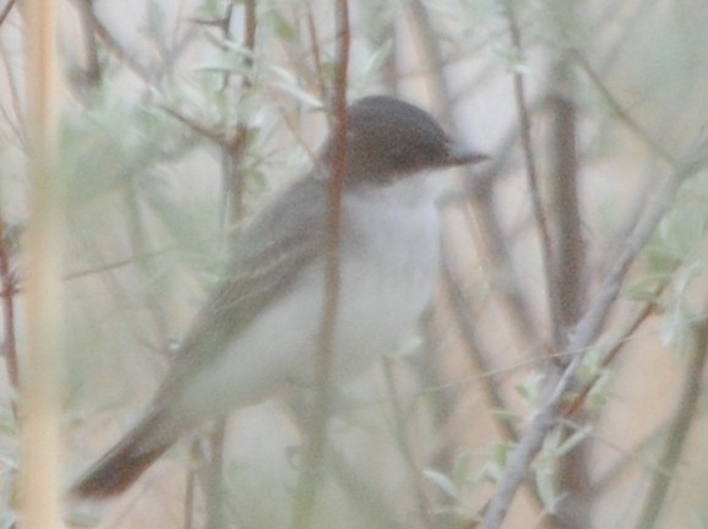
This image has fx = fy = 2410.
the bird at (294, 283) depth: 878mm.
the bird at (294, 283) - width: 67mm.
